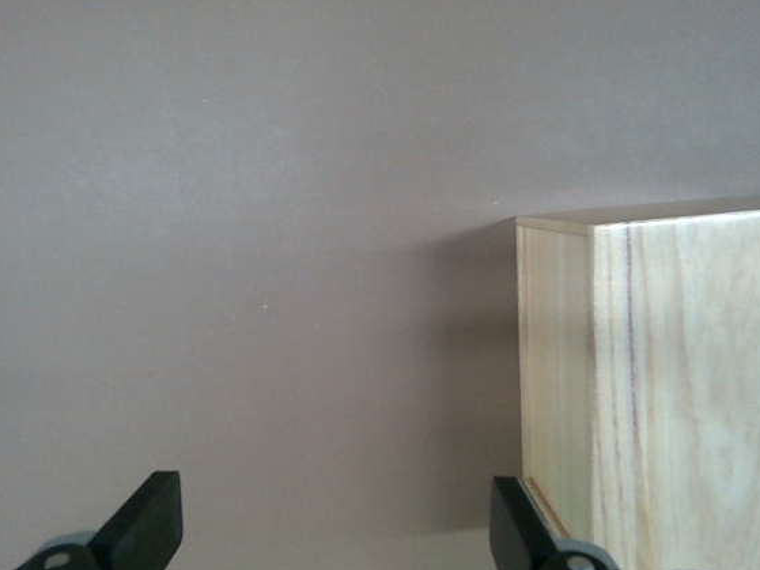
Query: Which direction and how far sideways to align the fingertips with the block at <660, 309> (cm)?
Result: The horizontal offset in the image from the tool tip to the block at <660, 309> is 25.1 cm to the right.
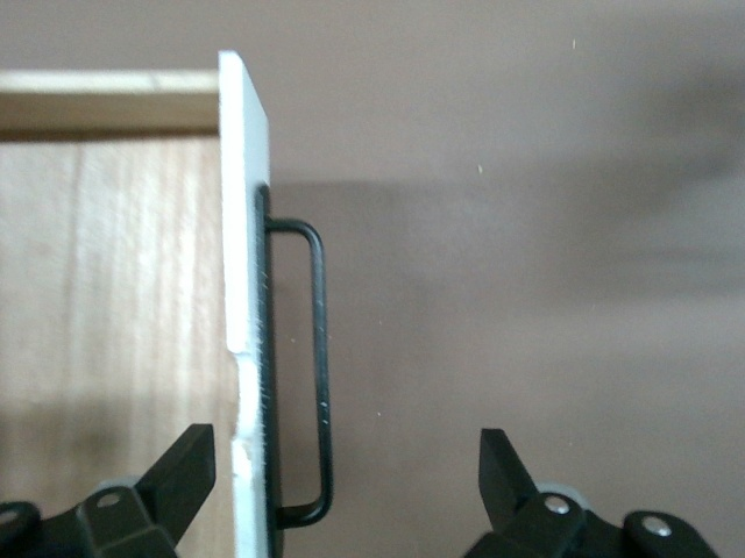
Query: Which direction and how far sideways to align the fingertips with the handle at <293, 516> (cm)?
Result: The horizontal offset in the image from the tool tip to the handle at <293, 516> is 3.0 cm to the left.
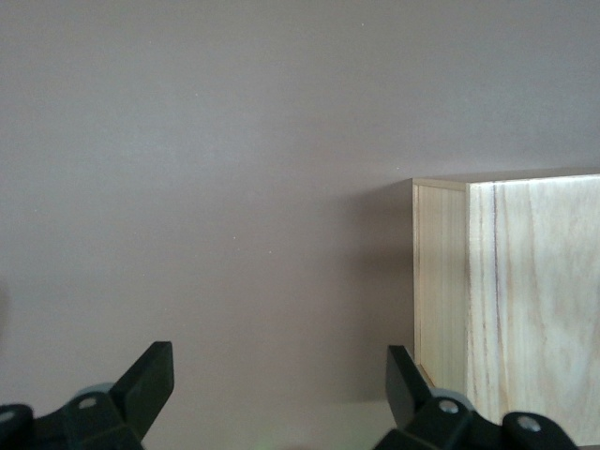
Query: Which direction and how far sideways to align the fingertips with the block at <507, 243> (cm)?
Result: The horizontal offset in the image from the tool tip to the block at <507, 243> is 24.5 cm to the right.
